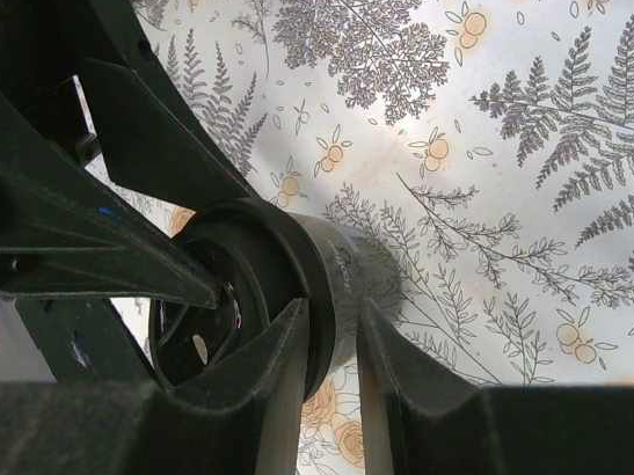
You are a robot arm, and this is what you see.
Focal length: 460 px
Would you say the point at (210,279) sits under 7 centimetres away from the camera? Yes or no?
no
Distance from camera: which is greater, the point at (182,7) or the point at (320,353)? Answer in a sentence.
When the point at (182,7) and the point at (320,353) are compared by camera distance, the farther is the point at (182,7).
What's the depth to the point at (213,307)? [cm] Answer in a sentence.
Seen from the camera, the point at (213,307) lies at a depth of 16.8 centimetres.
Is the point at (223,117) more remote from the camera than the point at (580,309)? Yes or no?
yes
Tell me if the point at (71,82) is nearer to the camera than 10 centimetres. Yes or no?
no
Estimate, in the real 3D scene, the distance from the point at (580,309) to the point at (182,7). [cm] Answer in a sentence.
The distance separating the point at (580,309) and the point at (182,7) is roughly 32.0 centimetres.
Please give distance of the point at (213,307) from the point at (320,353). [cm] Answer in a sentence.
The direct distance between the point at (213,307) and the point at (320,353) works out to 4.4 centimetres.
